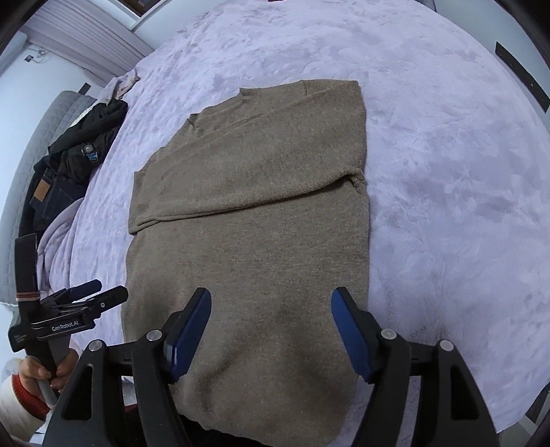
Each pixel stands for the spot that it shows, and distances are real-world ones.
Going straight from the spot at pixel column 203, row 310 to the spot at pixel column 381, row 338 covers 8.3 centimeters.
The direct distance between the spot at pixel column 397, row 255 and the spot at pixel column 331, row 222 works out to 7.1 centimeters.
A straight line from the spot at pixel column 276, row 82 to the spot at pixel column 169, row 126 would be 27.5 centimeters long.
In camera coordinates, the spot at pixel column 381, row 338 has a depth of 6.5 centimeters.
Relative to the spot at pixel column 331, row 222, the spot at pixel column 219, row 230 is further back by 5.8 centimeters.
The distance between the lens and the spot at pixel column 276, row 82 is 30.6 centimeters.
